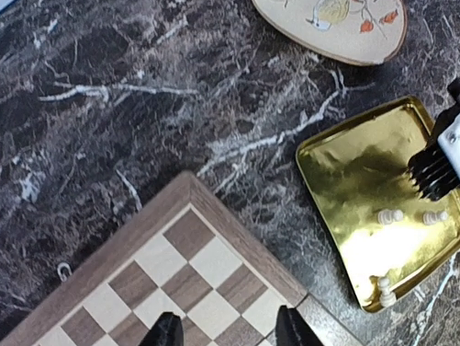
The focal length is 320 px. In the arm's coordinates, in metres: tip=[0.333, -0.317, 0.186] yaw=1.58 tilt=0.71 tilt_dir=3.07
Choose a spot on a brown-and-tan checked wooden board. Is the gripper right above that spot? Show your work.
Brown-and-tan checked wooden board: pixel (182, 259)
Spot straight below the gripper: (215, 280)
Gap right in the picture ≈ -0.026 m
Gap up in the picture ≈ 0.017 m
Picture right, in the arm's axes = (cos(yaw), sin(yaw)) = (cos(1.58), sin(1.58)) = (-0.009, 1.000)
Picture up, in the arm's axes = (-sin(yaw), cos(yaw)) = (-1.000, -0.009)
Move = gap right × picture right + gap up × picture up = -0.026 × (-0.009, 1.000) + 0.017 × (-1.000, -0.009) = (-0.017, -0.026) m
Target = tip + move = (0.333, -0.317) + (-0.017, -0.026) = (0.316, -0.343) m
Length of the move = √((-0.017)² + (-0.026)²) = 0.031 m
Lined up (within 0.02 m)? 0.031 ≥ 0.02, so no
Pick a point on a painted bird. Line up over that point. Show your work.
Painted bird: pixel (331, 8)
Spot straight below the gripper: (215, 280)
Gap right in the picture ≈ 0.138 m
Gap up in the picture ≈ 0.284 m
Picture right, in the arm's axes = (cos(yaw), sin(yaw)) = (cos(1.58), sin(1.58)) = (-0.009, 1.000)
Picture up, in the arm's axes = (-sin(yaw), cos(yaw)) = (-1.000, -0.009)
Move = gap right × picture right + gap up × picture up = 0.138 × (-0.009, 1.000) + 0.284 × (-1.000, -0.009) = (-0.285, 0.135) m
Target = tip + move = (0.333, -0.317) + (-0.285, 0.135) = (0.048, -0.182) m
Length of the move = √((-0.285)² + 0.135²) = 0.315 m
Already lined up (within 0.02 m)? 0.315 ≥ 0.02, so no
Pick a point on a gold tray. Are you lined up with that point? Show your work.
Gold tray: pixel (352, 165)
Spot straight below the gripper: (215, 280)
Gap right in the picture ≈ 0.133 m
Gap up in the picture ≈ 0.099 m
Picture right, in the arm's axes = (cos(yaw), sin(yaw)) = (cos(1.58), sin(1.58)) = (-0.009, 1.000)
Picture up, in the arm's axes = (-sin(yaw), cos(yaw)) = (-1.000, -0.009)
Move = gap right × picture right + gap up × picture up = 0.133 × (-0.009, 1.000) + 0.099 × (-1.000, -0.009) = (-0.100, 0.132) m
Target = tip + move = (0.333, -0.317) + (-0.100, 0.132) = (0.233, -0.185) m
Length of the move = √((-0.100)² + 0.132²) = 0.166 m
Lined up (within 0.02 m)? 0.166 ≥ 0.02, so no
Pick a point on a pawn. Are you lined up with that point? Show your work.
Pawn: pixel (387, 215)
Spot straight below the gripper: (215, 280)
Gap right in the picture ≈ 0.160 m
Gap up in the picture ≈ 0.047 m
Picture right, in the arm's axes = (cos(yaw), sin(yaw)) = (cos(1.58), sin(1.58)) = (-0.009, 1.000)
Picture up, in the arm's axes = (-sin(yaw), cos(yaw)) = (-1.000, -0.009)
Move = gap right × picture right + gap up × picture up = 0.160 × (-0.009, 1.000) + 0.047 × (-1.000, -0.009) = (-0.048, 0.160) m
Target = tip + move = (0.333, -0.317) + (-0.048, 0.160) = (0.285, -0.157) m
Length of the move = √((-0.048)² + 0.160²) = 0.167 m
Lined up (within 0.02 m)? 0.167 ≥ 0.02, so no
